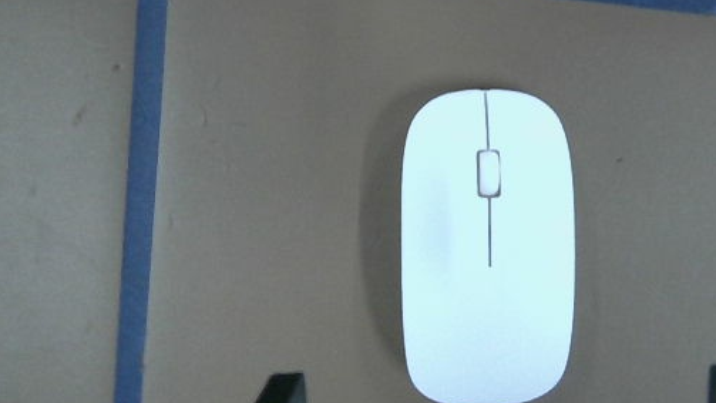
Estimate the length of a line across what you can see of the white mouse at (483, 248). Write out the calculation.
Actual size ≈ 5.8 cm
Opposite edges: (402, 248), (574, 248)
Size in pixels = 574 - 402 = 172 px
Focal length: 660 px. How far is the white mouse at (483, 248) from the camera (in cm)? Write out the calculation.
Depth = focal length * actual size / size in pixels = 660 * 5.8 / 172 = 22.3 cm
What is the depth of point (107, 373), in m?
0.243
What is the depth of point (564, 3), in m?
0.232
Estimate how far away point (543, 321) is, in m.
0.228
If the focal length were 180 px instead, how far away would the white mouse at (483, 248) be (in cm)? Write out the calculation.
Depth = focal length * actual size / size in pixels = 180 * 5.8 / 172 = 6.1 cm
